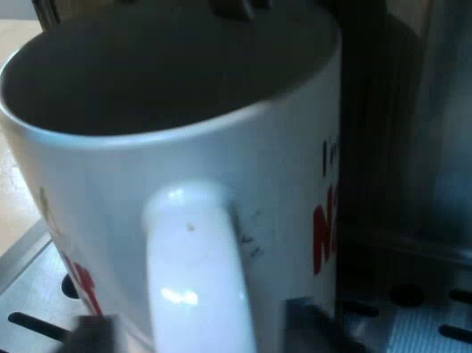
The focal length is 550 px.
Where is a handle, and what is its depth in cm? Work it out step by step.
Position in the image: (199, 286)
Edge pixels: (150, 317), (248, 301)
Span in pixels = √((248 − 150)² + (317 − 301)²) = 99 px
Actual span ≈ 1.6 cm
Depth = focal length × actual span / span in pixels = 550 × 1.6 / 99 = 8.9 cm
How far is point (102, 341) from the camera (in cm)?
10.6
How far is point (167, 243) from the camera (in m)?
0.096
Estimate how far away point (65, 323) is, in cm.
19.6
